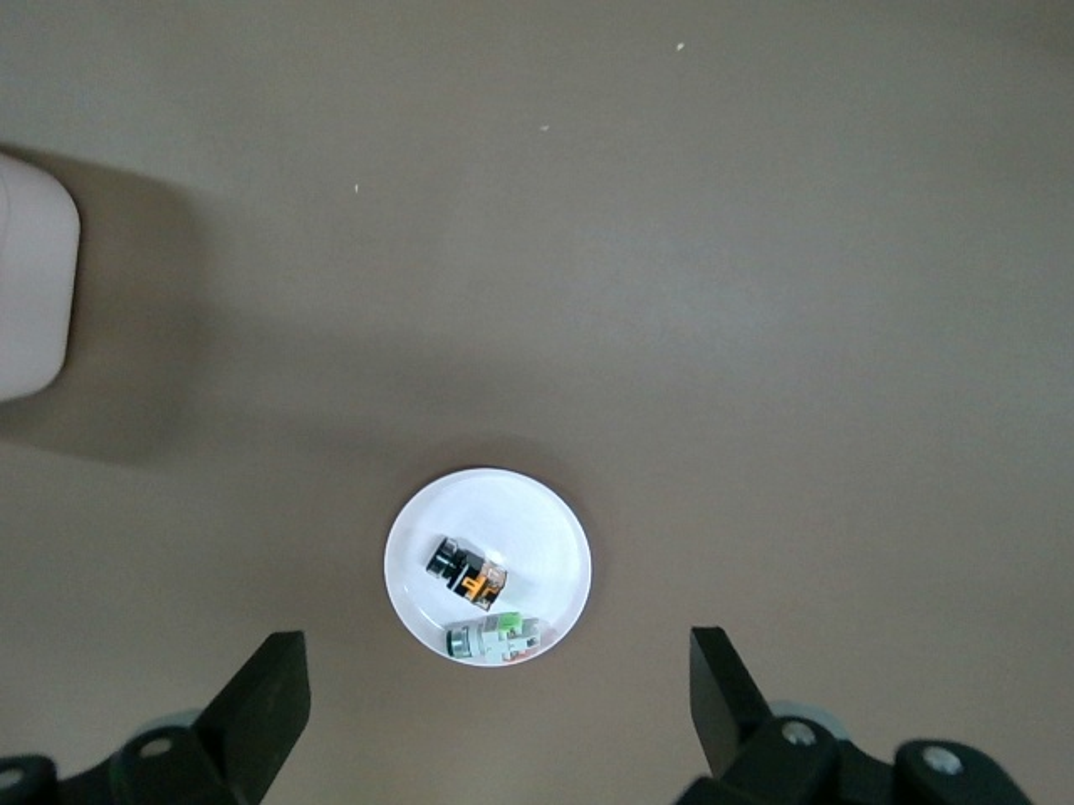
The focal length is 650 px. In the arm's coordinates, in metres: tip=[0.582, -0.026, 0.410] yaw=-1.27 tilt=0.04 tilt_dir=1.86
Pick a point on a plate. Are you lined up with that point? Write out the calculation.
Plate: pixel (546, 529)
Going straight down, the gripper lands at: (543, 418)
Gap right in the picture ≈ 0.002 m
Gap up in the picture ≈ -0.099 m
Picture right, in the arm's axes = (cos(yaw), sin(yaw)) = (cos(-1.27), sin(-1.27)) = (0.296, -0.955)
Picture up, in the arm's axes = (-sin(yaw), cos(yaw)) = (0.955, 0.296)
Move = gap right × picture right + gap up × picture up = 0.002 × (0.296, -0.955) + (-0.099) × (0.955, 0.296) = (-0.094, -0.031) m
Goal = tip + move = (0.582, -0.026) + (-0.094, -0.031) = (0.488, -0.057) m
Distance to move = √((-0.094)² + (-0.031)²) = 0.099 m
Lined up (within 0.02 m)? 0.099 ≥ 0.02, so no
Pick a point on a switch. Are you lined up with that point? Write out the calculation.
Switch: pixel (469, 571)
Going straight down, the gripper lands at: (543, 418)
Gap right in the picture ≈ -0.065 m
Gap up in the picture ≈ -0.128 m
Picture right, in the arm's axes = (cos(yaw), sin(yaw)) = (cos(-1.27), sin(-1.27)) = (0.296, -0.955)
Picture up, in the arm's axes = (-sin(yaw), cos(yaw)) = (0.955, 0.296)
Move = gap right × picture right + gap up × picture up = -0.065 × (0.296, -0.955) + (-0.128) × (0.955, 0.296) = (-0.141, 0.024) m
Goal = tip + move = (0.582, -0.026) + (-0.141, 0.024) = (0.441, -0.002) m
Distance to move = √((-0.141)² + 0.024²) = 0.143 m
Lined up (within 0.02 m)? 0.143 ≥ 0.02, so no
